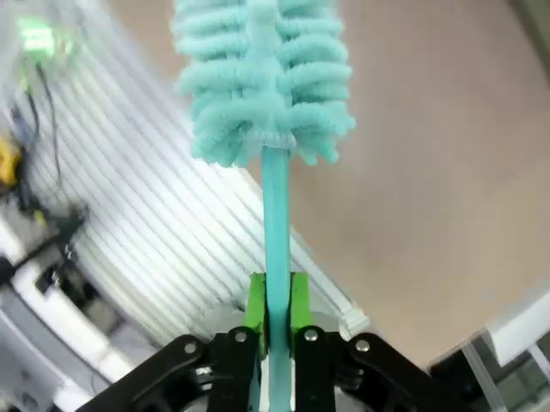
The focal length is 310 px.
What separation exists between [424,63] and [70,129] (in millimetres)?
643

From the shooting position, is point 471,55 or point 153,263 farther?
point 153,263

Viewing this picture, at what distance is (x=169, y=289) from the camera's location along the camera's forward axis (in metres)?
0.639

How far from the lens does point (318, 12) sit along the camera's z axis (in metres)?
0.097

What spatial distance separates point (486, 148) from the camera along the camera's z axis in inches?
13.62

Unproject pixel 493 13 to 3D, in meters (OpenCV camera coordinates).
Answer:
(0.295, -0.268, 0.279)

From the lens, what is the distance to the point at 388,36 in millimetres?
314

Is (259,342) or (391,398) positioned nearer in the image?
(391,398)

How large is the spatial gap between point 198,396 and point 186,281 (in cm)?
56.3

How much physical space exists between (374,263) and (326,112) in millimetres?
355

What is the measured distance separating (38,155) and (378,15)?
2.334 feet

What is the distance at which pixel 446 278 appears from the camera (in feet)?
1.361

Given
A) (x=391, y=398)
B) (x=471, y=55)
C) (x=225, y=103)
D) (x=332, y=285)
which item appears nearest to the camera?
(x=391, y=398)

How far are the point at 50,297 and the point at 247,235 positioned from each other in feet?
1.599

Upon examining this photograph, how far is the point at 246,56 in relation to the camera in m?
0.097

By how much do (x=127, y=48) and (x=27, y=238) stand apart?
0.490 meters

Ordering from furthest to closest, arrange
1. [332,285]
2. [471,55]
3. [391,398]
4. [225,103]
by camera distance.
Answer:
[332,285], [471,55], [225,103], [391,398]

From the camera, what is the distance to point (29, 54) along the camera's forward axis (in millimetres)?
409

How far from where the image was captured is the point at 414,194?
0.378m

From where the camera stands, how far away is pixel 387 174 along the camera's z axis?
373 mm

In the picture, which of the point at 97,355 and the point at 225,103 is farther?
the point at 97,355

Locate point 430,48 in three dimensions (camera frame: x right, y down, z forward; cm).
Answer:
(19.2, -20.2, 31.3)

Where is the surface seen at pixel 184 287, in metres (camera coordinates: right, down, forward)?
(-0.195, 0.162, 0.633)
